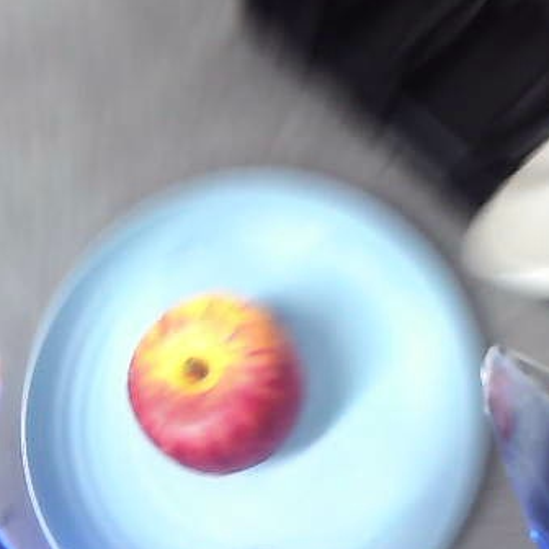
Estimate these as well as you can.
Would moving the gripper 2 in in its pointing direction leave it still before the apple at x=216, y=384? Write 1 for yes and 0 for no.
1
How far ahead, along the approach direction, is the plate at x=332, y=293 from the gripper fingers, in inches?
~8.2 in
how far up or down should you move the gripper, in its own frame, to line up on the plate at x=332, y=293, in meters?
down by 0.083 m
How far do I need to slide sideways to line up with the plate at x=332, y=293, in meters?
right by 0.041 m
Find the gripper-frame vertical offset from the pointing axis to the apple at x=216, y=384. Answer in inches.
down by 3.2 in
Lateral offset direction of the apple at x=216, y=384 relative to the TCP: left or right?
left
